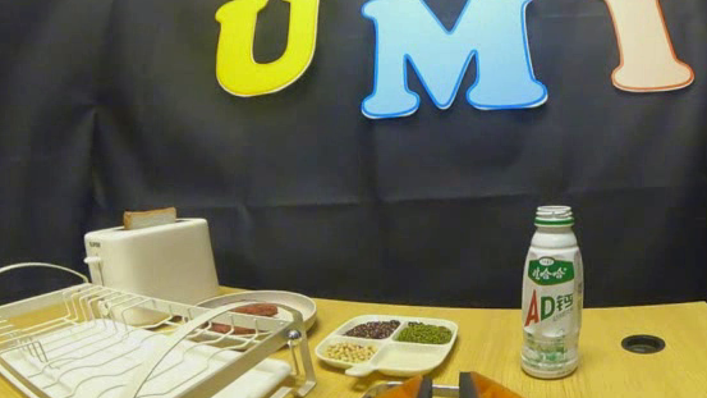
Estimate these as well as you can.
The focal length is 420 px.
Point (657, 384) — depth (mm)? Approximately 286 mm.
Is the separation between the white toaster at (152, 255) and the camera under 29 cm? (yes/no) No.
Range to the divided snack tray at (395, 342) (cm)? Approximately 46.9 cm.
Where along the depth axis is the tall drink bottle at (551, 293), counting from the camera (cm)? Approximately 34.5 cm.
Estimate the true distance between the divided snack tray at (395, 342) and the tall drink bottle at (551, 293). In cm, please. Approximately 20.6 cm.
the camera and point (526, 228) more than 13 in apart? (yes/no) Yes.
